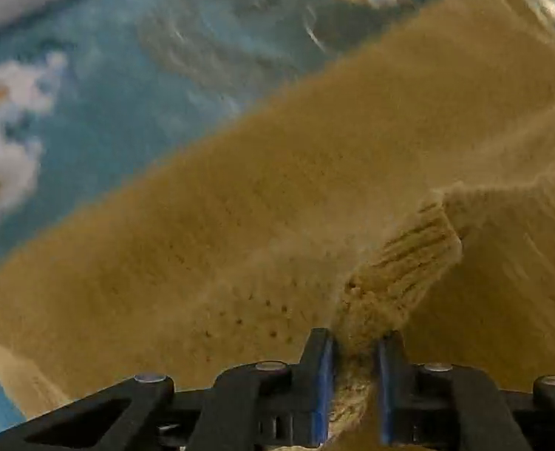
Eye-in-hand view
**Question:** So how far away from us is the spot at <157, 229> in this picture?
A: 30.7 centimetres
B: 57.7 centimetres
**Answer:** A

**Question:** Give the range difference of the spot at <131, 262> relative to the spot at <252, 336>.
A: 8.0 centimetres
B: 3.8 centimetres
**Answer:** B

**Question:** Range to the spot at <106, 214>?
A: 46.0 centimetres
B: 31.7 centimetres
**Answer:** B

